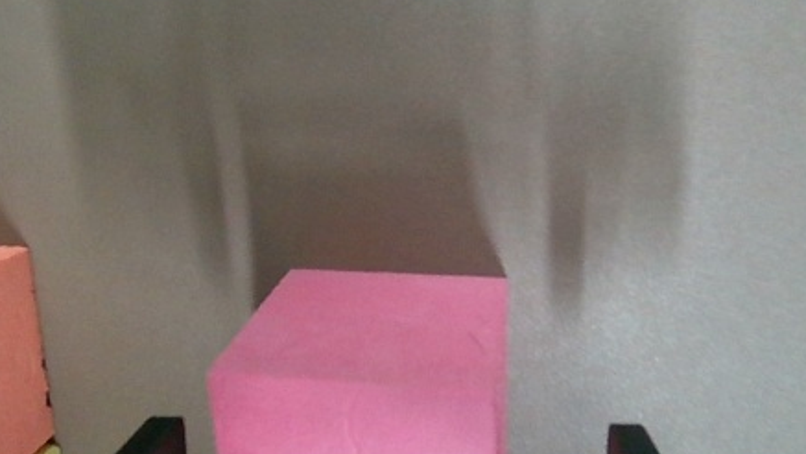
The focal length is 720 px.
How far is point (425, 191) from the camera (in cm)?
18.6
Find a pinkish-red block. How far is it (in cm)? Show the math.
Pixel: (360, 386)
Opposite edges: (217, 446), (503, 450)
Size in the image = sqrt((503 - 217)^2 + (450 - 446)^2) = 286 px
Real size: about 5.7 cm
Distance from the camera = focal length * real size / size in the image = 720 * 5.7 / 286 = 14.3 cm
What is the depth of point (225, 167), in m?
0.191
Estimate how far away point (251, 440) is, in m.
0.141
